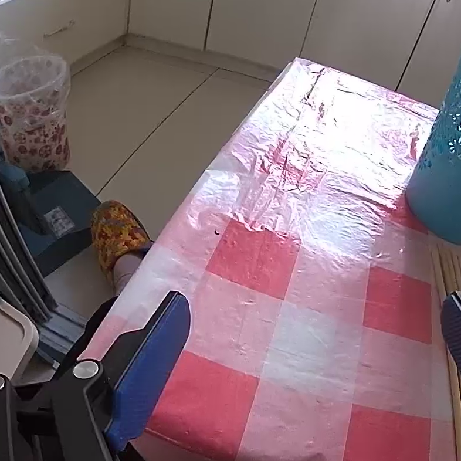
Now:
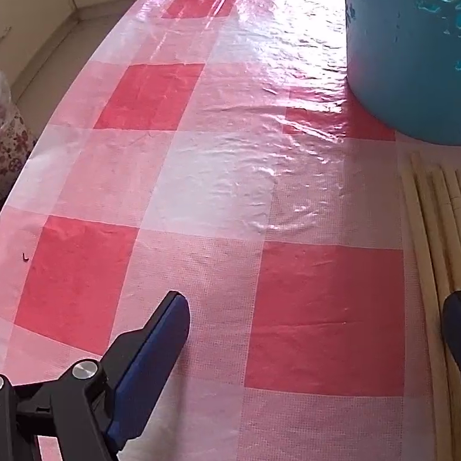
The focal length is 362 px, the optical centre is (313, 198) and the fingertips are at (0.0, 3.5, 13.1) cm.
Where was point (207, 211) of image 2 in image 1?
[340, 242]
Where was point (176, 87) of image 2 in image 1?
[311, 166]
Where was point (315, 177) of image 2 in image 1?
[391, 241]
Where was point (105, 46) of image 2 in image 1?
[258, 116]
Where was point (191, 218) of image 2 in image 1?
[331, 243]
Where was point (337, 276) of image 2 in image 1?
[402, 287]
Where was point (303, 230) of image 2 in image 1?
[387, 263]
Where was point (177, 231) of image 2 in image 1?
[325, 247]
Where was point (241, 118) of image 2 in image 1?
[352, 199]
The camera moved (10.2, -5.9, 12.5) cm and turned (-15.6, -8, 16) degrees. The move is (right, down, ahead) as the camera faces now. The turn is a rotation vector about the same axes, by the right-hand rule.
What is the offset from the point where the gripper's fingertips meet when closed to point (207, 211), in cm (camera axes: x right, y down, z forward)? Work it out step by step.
Same point in image 1: (340, 242)
Lens distortion: small
With the camera's turn undone = (340, 242) rotated by (15.6, 8, -16) degrees = (389, 127)
Parallax in x = 389 − 207 = 182 px
Pixels from centre = 389 − 313 = 76 px
Depth = (focal length × move right − pixels from centre × move ahead) / parallax = (362 × 10.2 − 76 × 12.5) / 182 = (3692.4 − 950) / 182 = 2742.4 / 182 = 15.1 cm
Right of the camera = (x − centre x) × depth / focal length = (207 − 313) × 15.1 / 362 = -4.4 cm
Down from the camera = (y − centre y) × depth / focal length = (211 − 198) × 15.1 / 362 = 0.5 cm
From the fingertips = (right, down, depth) − fingertips = (-4.4, 0.5, 15.1) − (0.0, 3.5, 13.1) = (-4.4, -3.0, 2.0) cm
Would the fingertips close on that exact spot? no
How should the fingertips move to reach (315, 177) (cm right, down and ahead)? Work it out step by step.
Same point in image 1: (391, 241)
Lens distortion: small
With the camera's turn undone = (391, 241) rotated by (15.6, 8, -16) degrees = (442, 111)
Parallax in x = 442 − 315 = 127 px
Pixels from centre = 442 − 313 = 129 px
Depth = (focal length × move right − pixels from centre × move ahead) / parallax = (362 × 10.2 − 129 × 12.5) / 127 = (3692.4 − 1612.5) / 127 = 2079.9 / 127 = 16.4 cm
Right of the camera = (x − centre x) × depth / focal length = (315 − 313) × 16.4 / 362 = 0.1 cm
Down from the camera = (y − centre y) × depth / focal length = (177 − 198) × 16.4 / 362 = -1.0 cm
From the fingertips = (right, down, depth) − fingertips = (0.1, -1.0, 16.4) − (0.0, 3.5, 13.1) = (0.1, -4.5, 3.3) cm
Would the fingertips close on that exact spot? no
